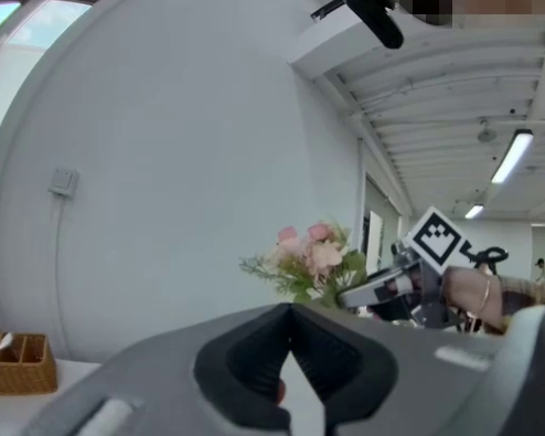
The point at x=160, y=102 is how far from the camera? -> approximately 19.6 inches
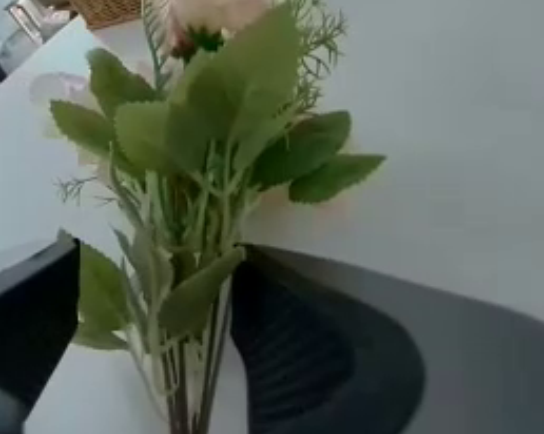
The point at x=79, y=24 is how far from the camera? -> approximately 14.6 inches
